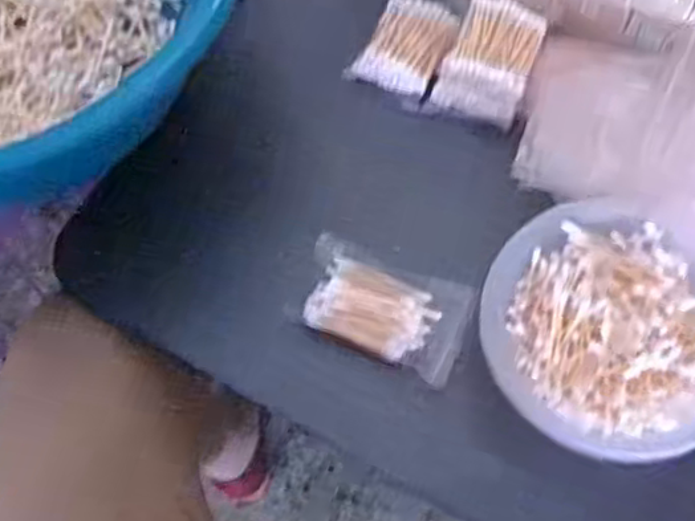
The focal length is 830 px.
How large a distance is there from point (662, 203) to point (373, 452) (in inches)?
21.60

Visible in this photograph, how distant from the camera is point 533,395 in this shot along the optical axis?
526 millimetres

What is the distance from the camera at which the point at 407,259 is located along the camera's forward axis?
928 mm

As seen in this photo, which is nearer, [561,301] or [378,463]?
[561,301]

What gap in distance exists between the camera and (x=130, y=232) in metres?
0.77

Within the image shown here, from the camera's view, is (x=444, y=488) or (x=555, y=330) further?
(x=444, y=488)

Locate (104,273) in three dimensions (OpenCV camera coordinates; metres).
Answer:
(-0.223, 0.012, 0.764)

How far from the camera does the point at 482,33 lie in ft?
2.10

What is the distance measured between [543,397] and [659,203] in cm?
16.1

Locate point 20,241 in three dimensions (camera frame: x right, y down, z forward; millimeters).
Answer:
(-252, -14, 645)

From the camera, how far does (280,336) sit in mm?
984

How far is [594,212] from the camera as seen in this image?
56.7 cm

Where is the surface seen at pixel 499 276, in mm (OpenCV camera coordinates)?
(101, 11, 551)

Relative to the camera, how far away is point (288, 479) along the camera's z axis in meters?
1.00

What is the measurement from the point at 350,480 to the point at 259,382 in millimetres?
163

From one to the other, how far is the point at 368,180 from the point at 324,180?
0.164ft

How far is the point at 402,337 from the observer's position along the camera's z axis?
0.56 metres

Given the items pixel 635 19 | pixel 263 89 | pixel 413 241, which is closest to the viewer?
pixel 635 19

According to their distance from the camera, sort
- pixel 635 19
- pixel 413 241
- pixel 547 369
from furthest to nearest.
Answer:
1. pixel 413 241
2. pixel 635 19
3. pixel 547 369

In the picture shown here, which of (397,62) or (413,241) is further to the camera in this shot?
(413,241)

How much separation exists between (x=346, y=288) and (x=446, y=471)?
0.49 metres

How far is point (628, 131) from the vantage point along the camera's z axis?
60.3cm

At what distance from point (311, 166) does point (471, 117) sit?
25.2cm
